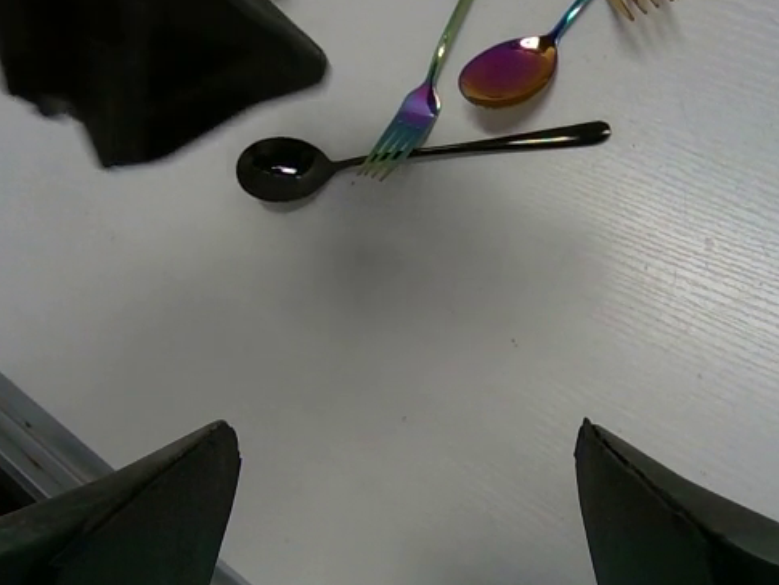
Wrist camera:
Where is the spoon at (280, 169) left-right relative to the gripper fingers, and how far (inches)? left by 3.2
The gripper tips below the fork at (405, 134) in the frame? yep
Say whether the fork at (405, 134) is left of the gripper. yep
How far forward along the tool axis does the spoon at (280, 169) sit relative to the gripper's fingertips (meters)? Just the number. 0.231
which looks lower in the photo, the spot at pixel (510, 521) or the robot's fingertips the spot at pixel (510, 521)
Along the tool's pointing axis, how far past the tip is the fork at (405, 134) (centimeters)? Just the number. 23.6
